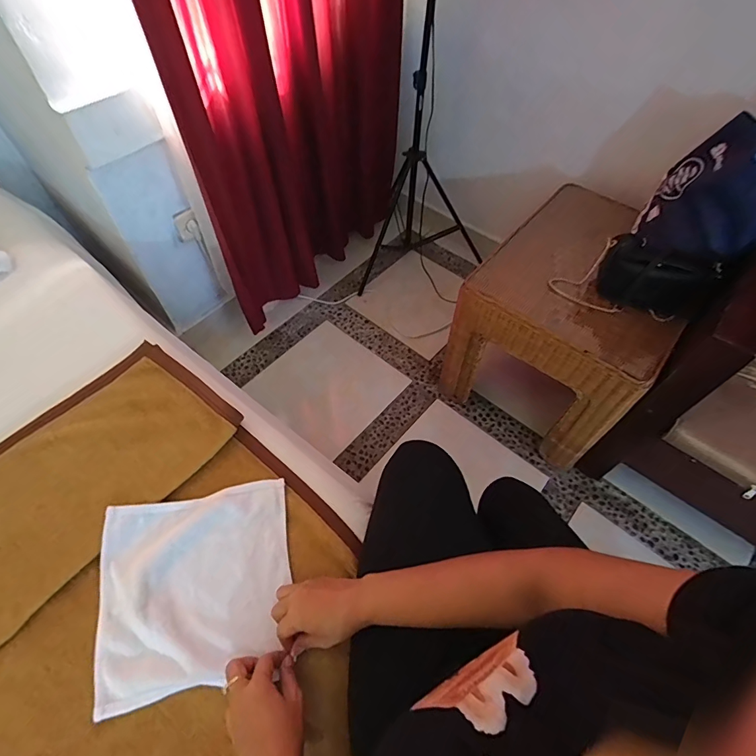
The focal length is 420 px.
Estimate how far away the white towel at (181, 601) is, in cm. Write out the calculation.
Edge pixels: (280, 479), (94, 722)
Real size ~ 40.7 cm
Size in pixels = sqrt((280 - 94)**2 + (722 - 479)**2) = 306 px
Distance from the camera = focal length * real size / size in pixels = 420 * 40.7 / 306 = 55.9 cm
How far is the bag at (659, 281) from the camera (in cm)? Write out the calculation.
Edge pixels: (602, 259), (708, 295)
Real size ~ 22.9 cm
Size in pixels = sqrt((708 - 602)**2 + (295 - 259)**2) = 112 px
Distance from the camera = focal length * real size / size in pixels = 420 * 22.9 / 112 = 85.9 cm
